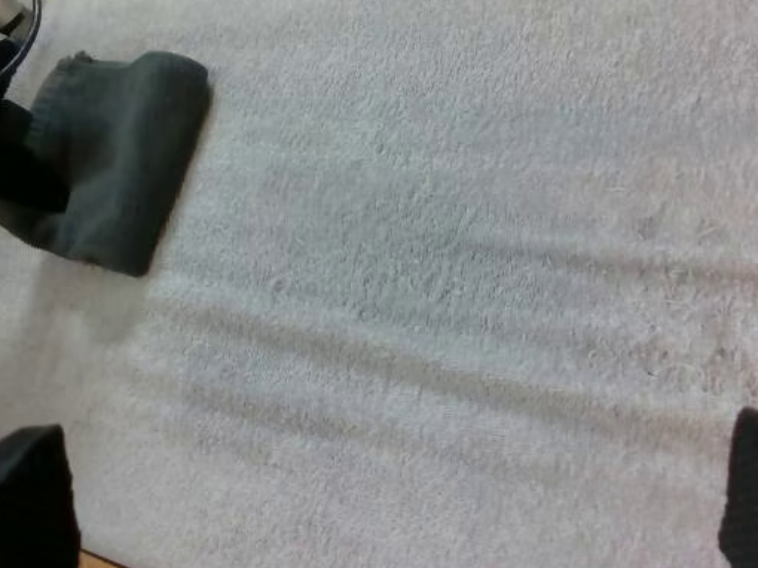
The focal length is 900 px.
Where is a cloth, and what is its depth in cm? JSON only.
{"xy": [116, 125], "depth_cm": 59.0}
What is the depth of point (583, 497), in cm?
36.0
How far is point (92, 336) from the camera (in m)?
0.582
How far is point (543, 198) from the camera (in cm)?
42.1
